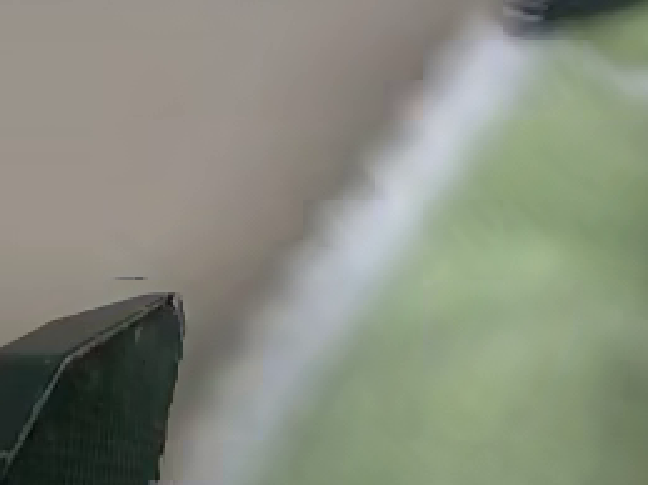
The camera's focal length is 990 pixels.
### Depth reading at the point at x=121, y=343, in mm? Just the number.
89

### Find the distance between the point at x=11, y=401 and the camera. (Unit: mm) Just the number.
74

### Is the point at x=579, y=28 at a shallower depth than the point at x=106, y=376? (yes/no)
No.

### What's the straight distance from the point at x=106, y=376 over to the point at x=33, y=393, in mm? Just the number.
12

